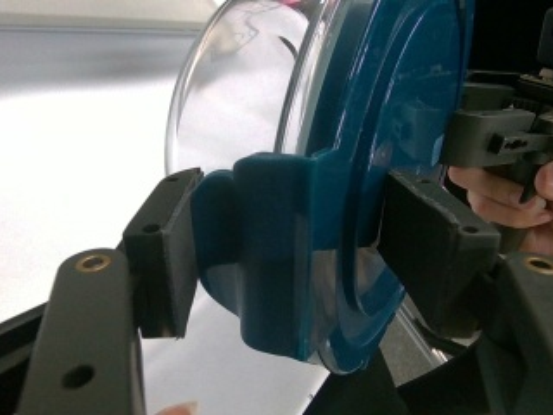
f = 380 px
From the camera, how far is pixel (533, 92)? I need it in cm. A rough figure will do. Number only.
22
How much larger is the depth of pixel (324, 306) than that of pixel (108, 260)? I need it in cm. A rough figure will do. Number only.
3
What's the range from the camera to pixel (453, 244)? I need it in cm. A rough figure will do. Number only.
8
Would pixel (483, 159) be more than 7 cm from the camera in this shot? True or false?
true
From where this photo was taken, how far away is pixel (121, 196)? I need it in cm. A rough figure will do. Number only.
22
